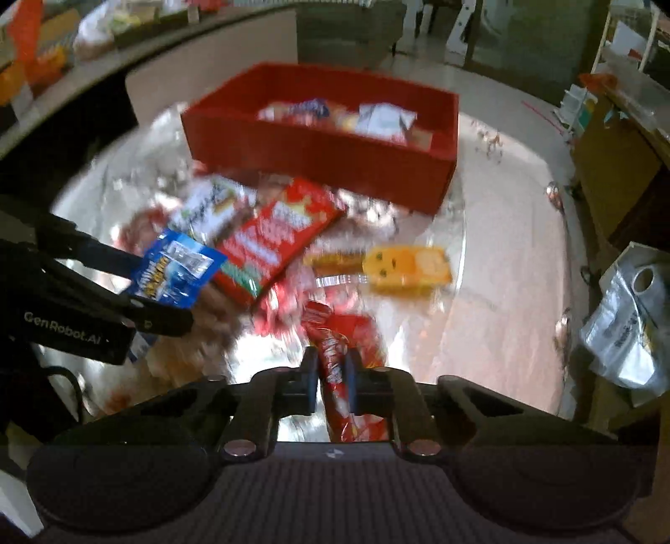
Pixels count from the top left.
<question>Could you work out the distance between the spot at pixel (315,38) and the red carton at (279,234), in millimeters? A rough figure will do.</question>
<answer>906 mm</answer>
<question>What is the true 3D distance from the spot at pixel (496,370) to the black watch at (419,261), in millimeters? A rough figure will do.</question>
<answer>I don't see a black watch.</answer>
<question>Where in the image can you see the round table?</question>
<answer>(503,234)</answer>
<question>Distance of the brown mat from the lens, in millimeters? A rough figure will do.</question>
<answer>There isn't a brown mat in this view.</answer>
<question>At which pixel can you see a white packet, and how far away, in millimeters?</question>
<answer>(383,119), 282 mm</answer>
